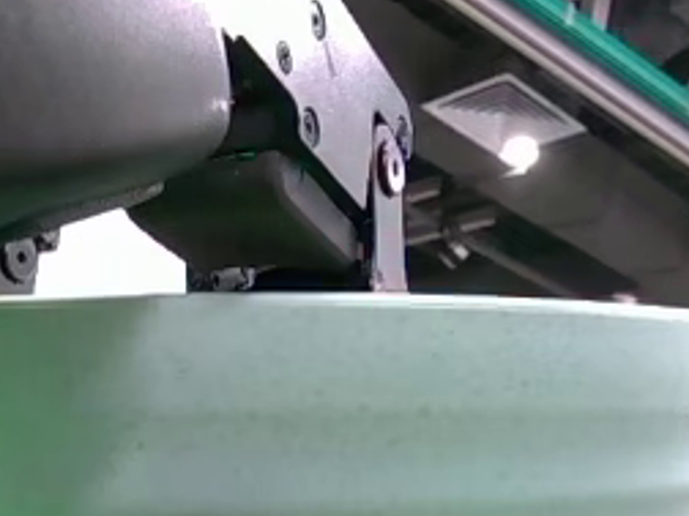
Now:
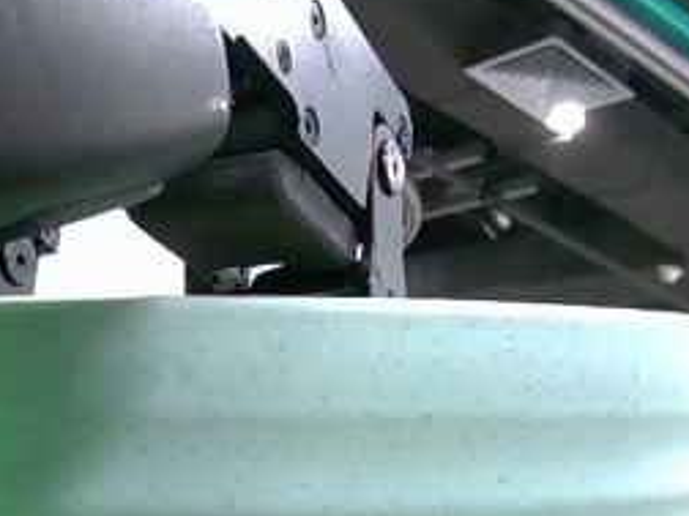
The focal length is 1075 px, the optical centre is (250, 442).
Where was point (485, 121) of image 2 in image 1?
[442, 155]
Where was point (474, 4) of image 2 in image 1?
[429, 42]
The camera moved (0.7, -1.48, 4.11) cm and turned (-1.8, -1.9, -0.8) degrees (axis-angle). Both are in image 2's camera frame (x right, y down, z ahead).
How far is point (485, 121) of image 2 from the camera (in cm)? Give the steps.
Same point in image 1: (442, 155)
Lens distortion: small
Corrected for the turn = (442, 155) rotated by (1.8, 1.9, 0.8) degrees = (485, 119)
Disparity in y = 119 - 121 = -2 px, too small to triangulate
Depth ~ 493.1 cm
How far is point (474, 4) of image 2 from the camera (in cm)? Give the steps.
Same point in image 1: (429, 42)
Lens distortion: small
Corrected for the turn = (429, 42) rotated by (1.8, 1.9, 0.8) degrees = (474, 3)
Disparity in y = 3 - 4 = -1 px, too small to triangulate
Depth ~ 440.9 cm
